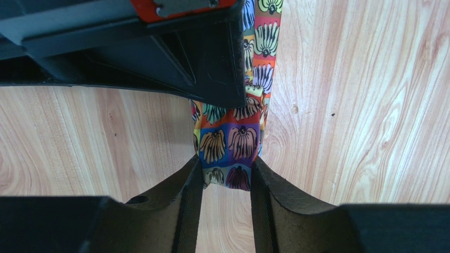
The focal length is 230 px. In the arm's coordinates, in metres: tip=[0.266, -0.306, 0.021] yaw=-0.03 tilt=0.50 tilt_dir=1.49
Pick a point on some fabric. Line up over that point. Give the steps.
Fabric: at (229, 129)
Where the gripper would land: (227, 157)
Gap right in the picture ≈ 0.000 m
Gap up in the picture ≈ 0.027 m
Picture right, in the arm's axes = (cos(yaw), sin(yaw)) = (cos(-0.03), sin(-0.03)) = (1.000, -0.030)
Picture up, in the arm's axes = (-sin(yaw), cos(yaw)) = (0.030, 1.000)
Move = gap right × picture right + gap up × picture up = 0.000 × (1.000, -0.030) + 0.027 × (0.030, 1.000) = (0.001, 0.027) m
Target = tip + move = (0.266, -0.306) + (0.001, 0.027) = (0.267, -0.279) m
Distance to move = √(0.001² + 0.027²) = 0.027 m
Lined up before moving (within 0.02 m)? 0.027 ≥ 0.02, so no
